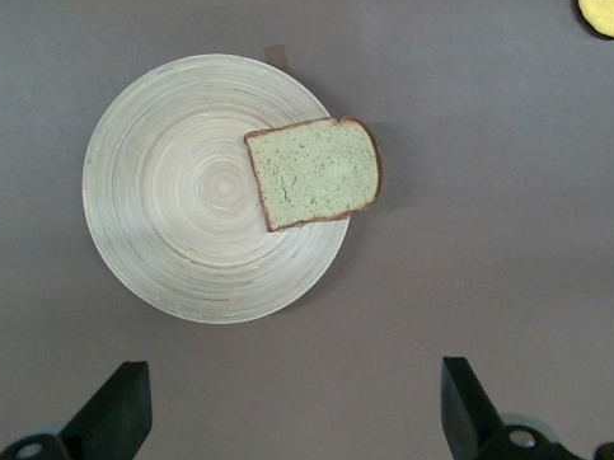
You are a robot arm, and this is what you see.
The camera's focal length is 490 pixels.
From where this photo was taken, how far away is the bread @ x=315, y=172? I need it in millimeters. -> Roughly 532mm
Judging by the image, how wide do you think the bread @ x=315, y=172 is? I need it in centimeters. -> Roughly 14.1cm
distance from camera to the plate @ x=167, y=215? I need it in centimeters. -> Roughly 57.5cm
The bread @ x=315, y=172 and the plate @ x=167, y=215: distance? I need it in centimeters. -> Roughly 18.7cm
